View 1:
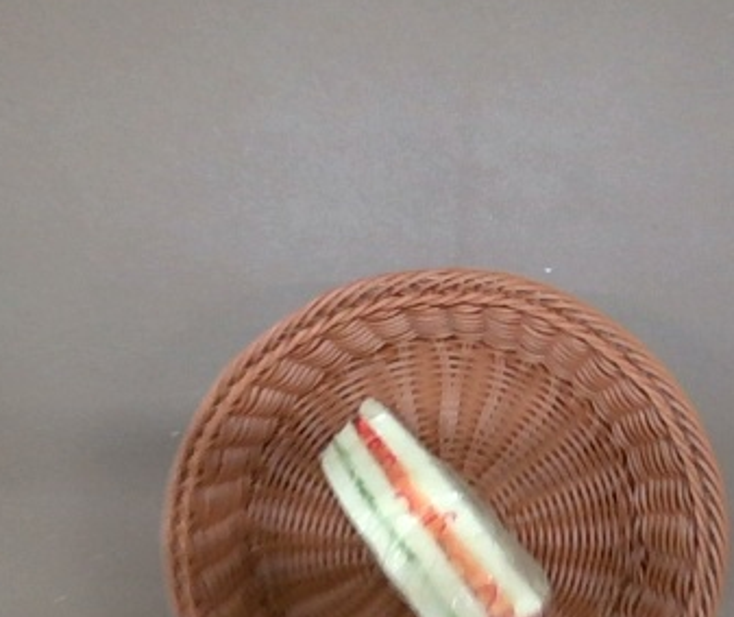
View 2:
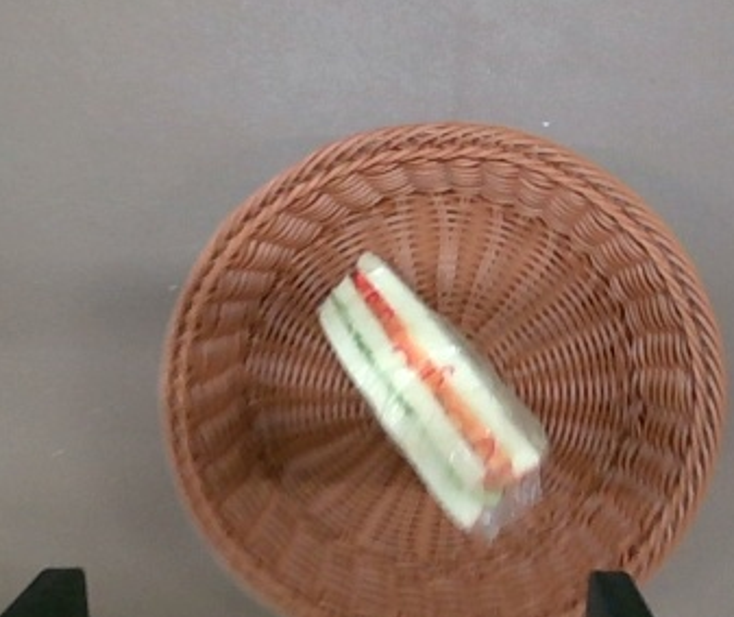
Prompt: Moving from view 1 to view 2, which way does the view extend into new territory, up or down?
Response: down

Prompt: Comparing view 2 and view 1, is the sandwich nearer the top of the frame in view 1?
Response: no

